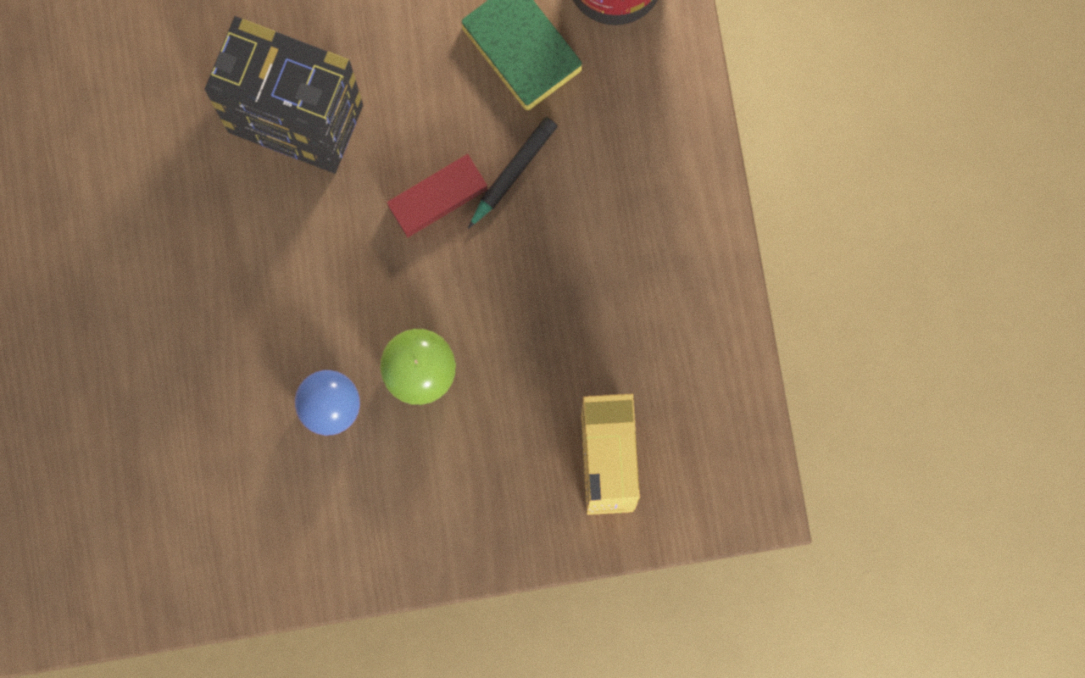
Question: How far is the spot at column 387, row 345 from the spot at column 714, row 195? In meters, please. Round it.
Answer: 0.3 m.

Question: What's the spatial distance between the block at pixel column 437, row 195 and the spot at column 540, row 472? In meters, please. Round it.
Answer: 0.3 m.

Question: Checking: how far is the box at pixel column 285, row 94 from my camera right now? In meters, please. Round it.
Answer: 2.4 m.

